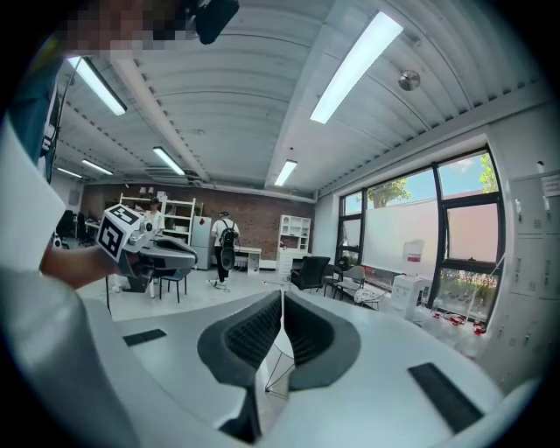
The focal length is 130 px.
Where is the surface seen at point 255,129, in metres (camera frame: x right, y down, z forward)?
(-0.470, -1.732, 2.037)

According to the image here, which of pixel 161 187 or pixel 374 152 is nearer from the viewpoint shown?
pixel 374 152

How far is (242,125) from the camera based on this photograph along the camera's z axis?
76.49 inches

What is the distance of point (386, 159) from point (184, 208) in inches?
241.39

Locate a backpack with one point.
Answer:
[227,246]

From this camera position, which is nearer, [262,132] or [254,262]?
[262,132]

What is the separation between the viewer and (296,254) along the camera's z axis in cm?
454.7

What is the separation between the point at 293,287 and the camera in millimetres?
3371

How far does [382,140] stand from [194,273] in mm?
5499

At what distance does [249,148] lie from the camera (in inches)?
104.04

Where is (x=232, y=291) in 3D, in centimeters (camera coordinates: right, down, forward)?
(-112.9, 151.1, 270.2)

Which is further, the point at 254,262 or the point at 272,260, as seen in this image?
the point at 272,260

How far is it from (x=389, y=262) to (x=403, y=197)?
55.18 inches

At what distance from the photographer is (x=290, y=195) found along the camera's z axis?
464.8 cm

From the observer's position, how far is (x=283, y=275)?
435.9cm

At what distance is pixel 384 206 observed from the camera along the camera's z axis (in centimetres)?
260.2

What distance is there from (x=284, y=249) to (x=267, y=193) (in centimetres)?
214.2

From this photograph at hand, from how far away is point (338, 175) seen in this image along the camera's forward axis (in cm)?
349.8
